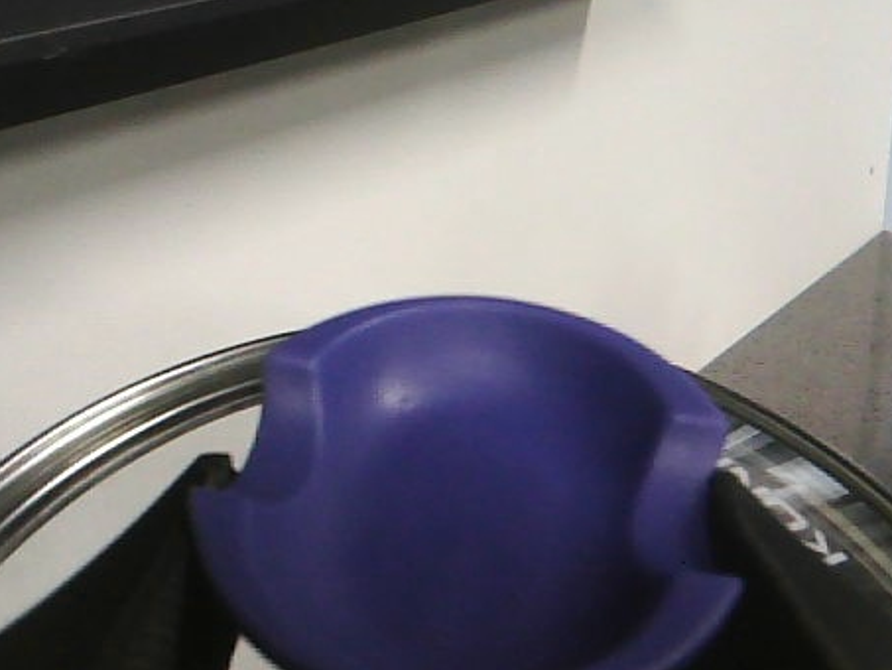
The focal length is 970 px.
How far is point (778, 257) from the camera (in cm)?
71.6
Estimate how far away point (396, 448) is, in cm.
11.5
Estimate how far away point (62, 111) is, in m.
0.256
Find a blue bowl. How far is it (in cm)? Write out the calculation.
Location: (457, 531)
Edges: (197, 536), (707, 492)
Size in the image = sqrt((707 - 197)^2 + (536 - 492)^2) = 512 px
Physical size ≈ 5.4 cm
Distance from the camera = focal length * physical size / size in the image = 970 * 5.4 / 512 = 10.2 cm
